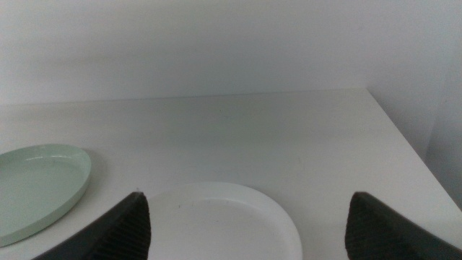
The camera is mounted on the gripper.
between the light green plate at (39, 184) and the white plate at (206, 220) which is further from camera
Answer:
light green plate
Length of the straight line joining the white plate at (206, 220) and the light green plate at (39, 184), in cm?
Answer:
23.7
